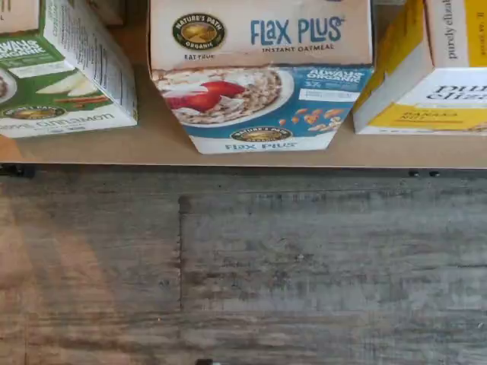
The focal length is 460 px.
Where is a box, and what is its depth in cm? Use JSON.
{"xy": [256, 75], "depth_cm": 26.3}
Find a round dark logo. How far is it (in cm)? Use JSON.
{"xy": [196, 30], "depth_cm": 25.7}
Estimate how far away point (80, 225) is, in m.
0.531
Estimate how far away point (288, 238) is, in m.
0.520
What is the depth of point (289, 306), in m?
0.514
